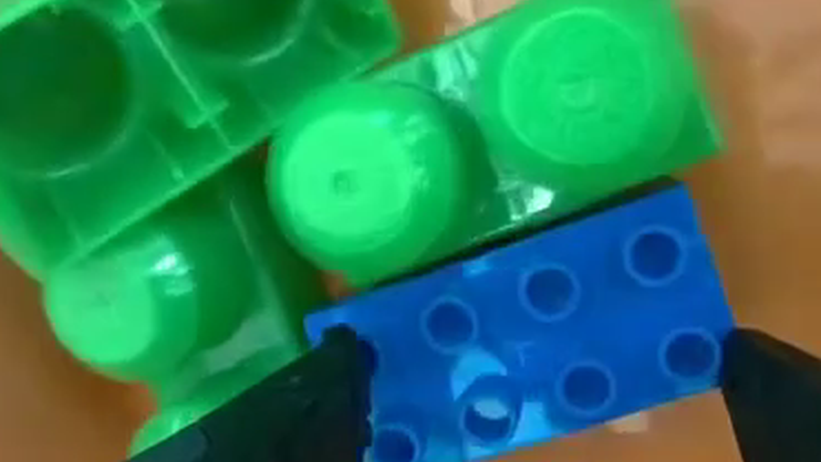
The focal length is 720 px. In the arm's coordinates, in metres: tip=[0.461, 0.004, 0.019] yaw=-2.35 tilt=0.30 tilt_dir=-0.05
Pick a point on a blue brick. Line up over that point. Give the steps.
Blue brick: at (534, 343)
Where the gripper would land: (553, 375)
Offset right in the image ≈ -0.002 m
Offset up in the image ≈ 0.008 m
Image right, in the arm's axes = (cos(yaw), sin(yaw)) = (cos(-2.35), sin(-2.35)) = (-0.703, -0.711)
Image up, in the arm's axes = (-sin(yaw), cos(yaw)) = (0.711, -0.703)
Move = offset right × image right + offset up × image up = -0.002 × (-0.703, -0.711) + 0.008 × (0.711, -0.703) = (0.007, -0.004) m
Goal = tip + move = (0.461, 0.004) + (0.007, -0.004) = (0.468, 0.000) m
Distance to move = √(0.007² + (-0.004)²) = 0.008 m
Lined up already (within 0.02 m)? 0.008 < 0.02, so yes
